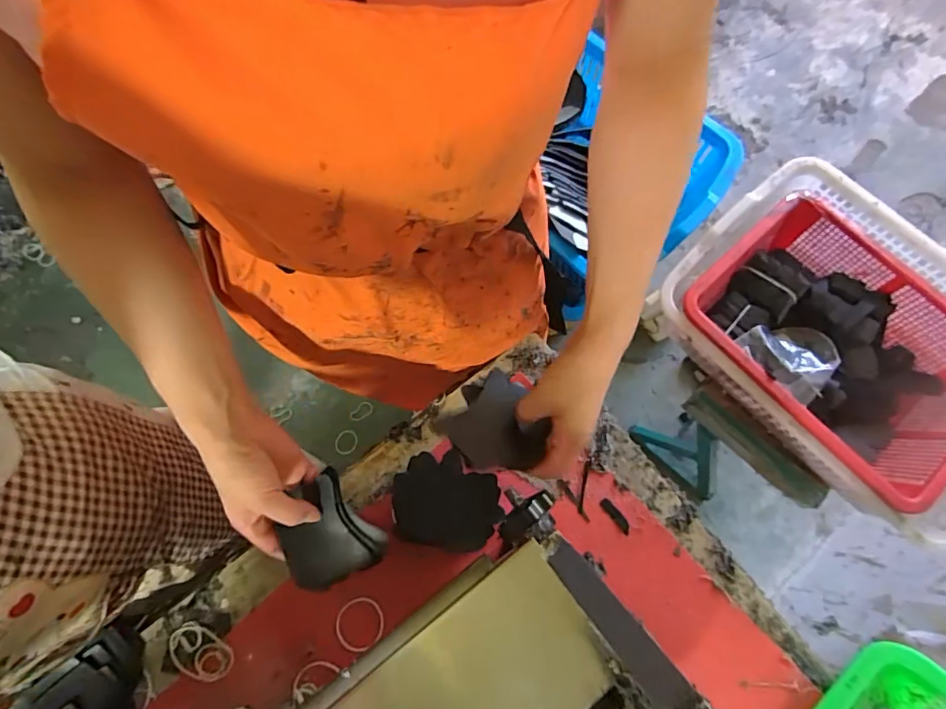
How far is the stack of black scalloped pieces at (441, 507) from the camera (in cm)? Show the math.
Opposite edges: (391, 508), (503, 508)
Actual span ≈ 11.4 cm
Apparent span = 503 - 391 = 112 px
Focal length ≈ 510 px
Distance from the camera = focal length · actual span / apparent span = 510 · 11.4 / 112 = 51.9 cm
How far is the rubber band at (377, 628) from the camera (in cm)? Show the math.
Opposite edges: (359, 596), (359, 655)
Actual span ≈ 5.7 cm
Apparent span = 655 - 596 = 59 px
Distance from the camera = focal length · actual span / apparent span = 510 · 5.7 / 59 = 49.3 cm
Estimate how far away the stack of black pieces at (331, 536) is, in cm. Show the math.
Opposite edges: (302, 482), (359, 572)
Actual span ≈ 9.2 cm
Apparent span = √((359 - 302)² + (572 - 482)²) = 107 px
Distance from the camera = focal length · actual span / apparent span = 510 · 9.2 / 107 = 43.9 cm
